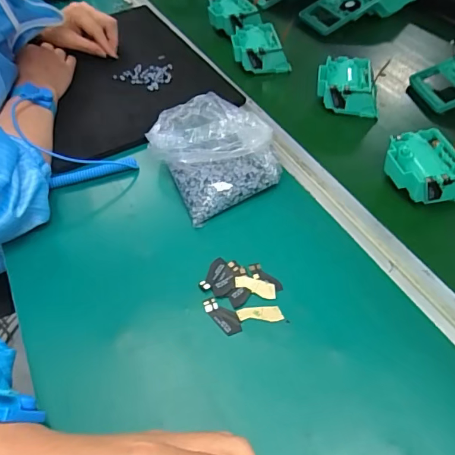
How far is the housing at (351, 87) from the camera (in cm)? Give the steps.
Edge pixels: (347, 56), (347, 114)
True size: about 7.6 cm
Size in pixels = 114 - 56 = 58 px
Focal length: about 420 px
Distance = focal length * true size / size in pixels = 420 * 7.6 / 58 = 55.0 cm
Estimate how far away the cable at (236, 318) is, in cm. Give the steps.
Edge pixels: (204, 309), (285, 319)
True size: about 6.8 cm
Size in pixels = sqrt((285 - 204)^2 + (319 - 309)^2) = 82 px
Distance = focal length * true size / size in pixels = 420 * 6.8 / 82 = 34.8 cm
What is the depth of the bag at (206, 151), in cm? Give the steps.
Edge pixels: (191, 99), (245, 199)
True size: about 12.3 cm
Size in pixels = sqrt((245 - 191)^2 + (199 - 99)^2) = 114 px
Distance = focal length * true size / size in pixels = 420 * 12.3 / 114 = 45.3 cm
